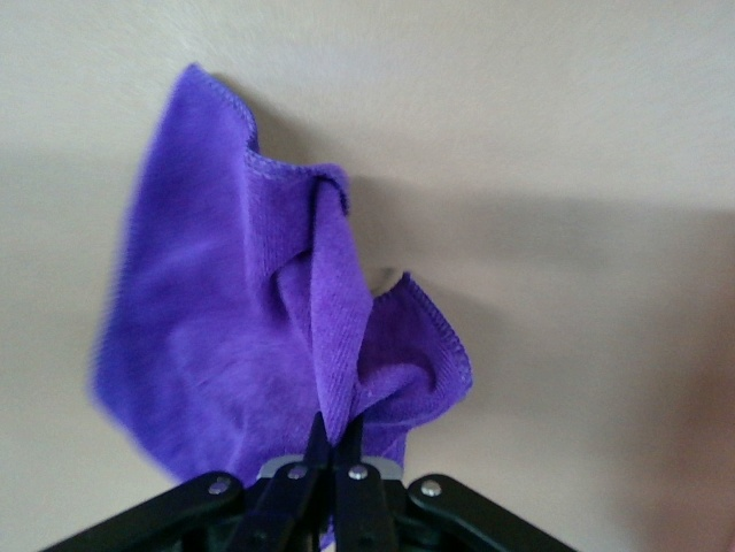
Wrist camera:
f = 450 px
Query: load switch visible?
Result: no
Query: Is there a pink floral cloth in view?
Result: no
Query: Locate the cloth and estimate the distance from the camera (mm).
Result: (x=253, y=322), 206 mm
